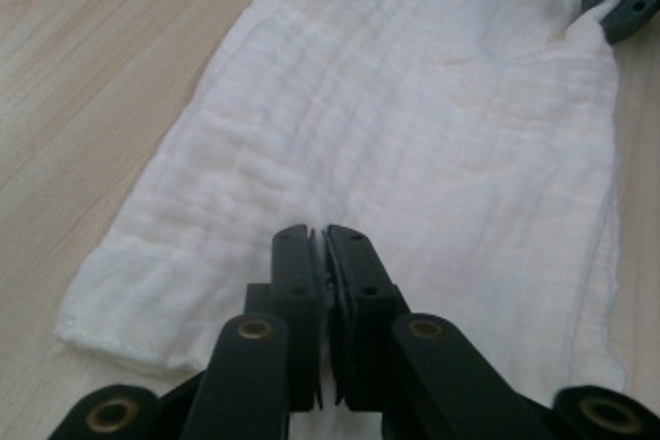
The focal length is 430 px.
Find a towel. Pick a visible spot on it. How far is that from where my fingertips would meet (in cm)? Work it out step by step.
Where the fingertips would meet: pixel (314, 259), depth ≈ 11.2 cm
Towel: pixel (408, 126), depth ≈ 14.0 cm
Ahead = object depth - fingertip depth = 14.0 - 11.2 = 2.8 cm
Right of the fingertips ≈ 3.4 cm
Down from the fingertips ≈ -4.2 cm
Distance = √(ahead² + right² + down²) = √(2.8² + 3.4² + (-4.2)²) = 6.1 cm
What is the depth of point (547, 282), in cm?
11.7
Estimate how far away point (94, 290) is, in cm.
10.8
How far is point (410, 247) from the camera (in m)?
0.101
